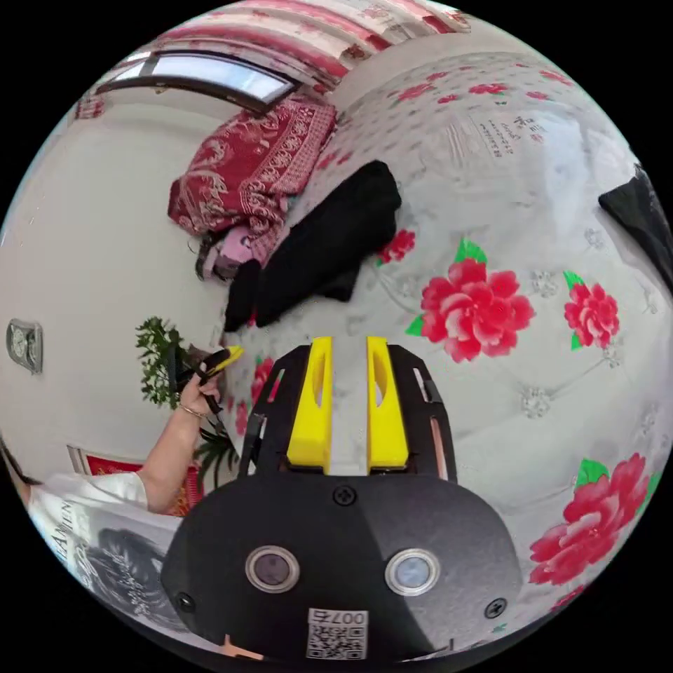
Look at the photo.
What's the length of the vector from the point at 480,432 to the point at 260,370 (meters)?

0.608

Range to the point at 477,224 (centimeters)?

22.4

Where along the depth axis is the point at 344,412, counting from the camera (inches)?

12.9

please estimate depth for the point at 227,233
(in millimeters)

806

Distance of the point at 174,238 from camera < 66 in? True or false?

True.

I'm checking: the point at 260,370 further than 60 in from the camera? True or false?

False.

